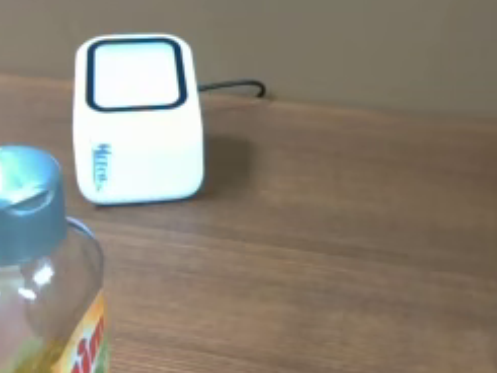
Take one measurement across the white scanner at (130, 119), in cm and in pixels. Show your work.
Real size: about 8.8 cm
Edges: (74, 119), (201, 119)
Size in pixels = 201 - 74 = 127 px
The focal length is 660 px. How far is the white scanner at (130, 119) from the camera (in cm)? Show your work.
Distance = focal length * real size / size in pixels = 660 * 8.8 / 127 = 45.7 cm
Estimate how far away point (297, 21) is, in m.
0.61
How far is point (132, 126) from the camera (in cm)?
45.4
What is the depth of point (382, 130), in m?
0.59
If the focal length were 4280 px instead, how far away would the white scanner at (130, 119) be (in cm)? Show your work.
Distance = focal length * real size / size in pixels = 4280 * 8.8 / 127 = 296.6 cm
